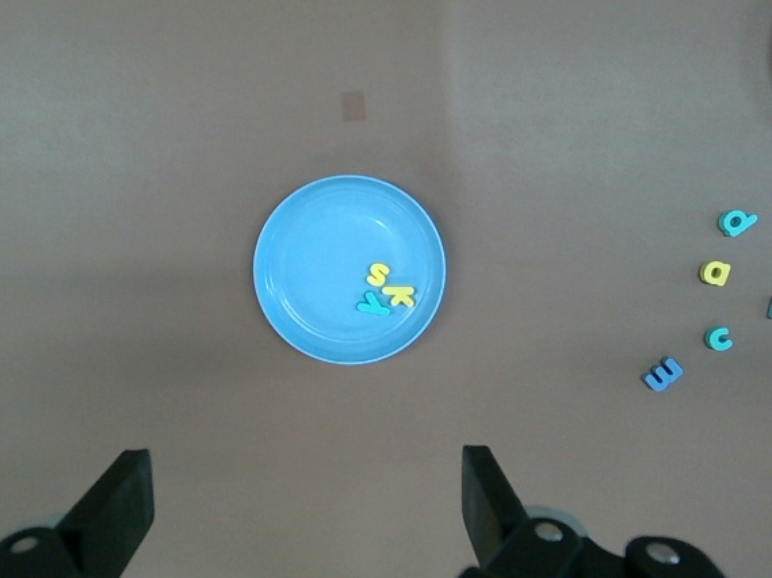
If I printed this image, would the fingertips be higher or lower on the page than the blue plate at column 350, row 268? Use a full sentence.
The fingertips are lower in the image.

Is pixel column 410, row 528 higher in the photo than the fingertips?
No.

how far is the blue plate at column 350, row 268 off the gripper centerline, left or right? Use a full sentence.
Lining my fingers up with the blue plate takes a sideways move of 1.7 cm right.

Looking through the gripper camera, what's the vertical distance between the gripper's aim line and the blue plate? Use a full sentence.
The gripper's vertical error to the blue plate, expressed in its own frame, is 1.7 cm up.

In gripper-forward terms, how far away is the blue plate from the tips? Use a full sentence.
The blue plate lies ahead of the gripper tips, along the gripper axis, by 39.5 cm.

